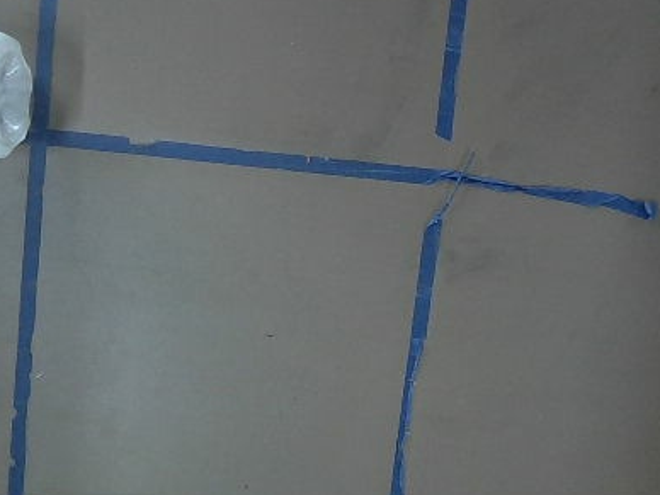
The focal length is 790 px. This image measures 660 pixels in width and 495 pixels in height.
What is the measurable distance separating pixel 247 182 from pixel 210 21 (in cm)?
9.8

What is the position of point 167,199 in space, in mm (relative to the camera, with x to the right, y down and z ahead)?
(-99, -29, 485)

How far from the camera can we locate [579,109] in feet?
1.556

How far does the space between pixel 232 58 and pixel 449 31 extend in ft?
0.430

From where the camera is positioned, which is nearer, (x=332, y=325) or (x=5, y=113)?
(x=5, y=113)

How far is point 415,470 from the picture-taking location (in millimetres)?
504

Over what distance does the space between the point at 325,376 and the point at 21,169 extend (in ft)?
0.741

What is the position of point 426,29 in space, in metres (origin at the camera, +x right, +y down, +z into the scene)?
(0.057, -0.130, 0.470)

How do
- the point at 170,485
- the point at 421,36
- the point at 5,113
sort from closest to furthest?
the point at 5,113
the point at 421,36
the point at 170,485

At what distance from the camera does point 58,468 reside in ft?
1.665

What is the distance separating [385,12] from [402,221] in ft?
0.411

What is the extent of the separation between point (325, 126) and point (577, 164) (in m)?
0.155

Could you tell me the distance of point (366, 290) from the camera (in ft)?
1.608

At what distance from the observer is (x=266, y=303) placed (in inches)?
19.38

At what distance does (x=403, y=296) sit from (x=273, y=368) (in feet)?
0.308

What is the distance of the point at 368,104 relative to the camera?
476mm

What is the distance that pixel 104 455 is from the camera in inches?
19.92

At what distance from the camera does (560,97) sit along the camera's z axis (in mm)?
474

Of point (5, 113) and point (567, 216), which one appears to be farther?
point (567, 216)

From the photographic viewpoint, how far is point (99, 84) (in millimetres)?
477

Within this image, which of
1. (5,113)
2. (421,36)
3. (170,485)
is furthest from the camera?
(170,485)

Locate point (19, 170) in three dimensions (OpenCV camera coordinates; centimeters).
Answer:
(-18.9, -4.7, 48.4)

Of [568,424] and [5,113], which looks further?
[568,424]
